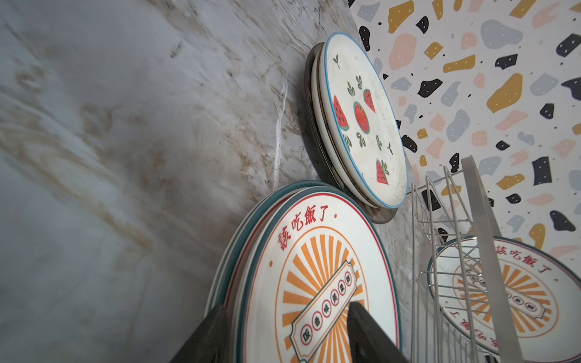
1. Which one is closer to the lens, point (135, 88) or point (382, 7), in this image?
Point (135, 88)
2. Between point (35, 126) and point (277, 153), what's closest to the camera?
Point (35, 126)
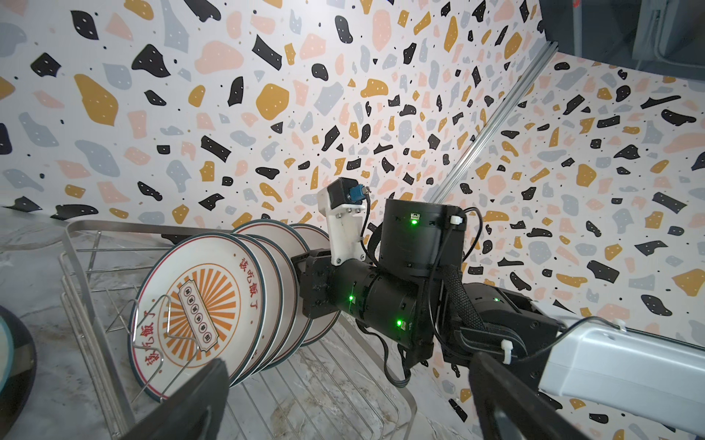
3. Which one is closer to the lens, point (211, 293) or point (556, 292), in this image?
Point (211, 293)
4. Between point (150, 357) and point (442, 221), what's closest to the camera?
Point (442, 221)
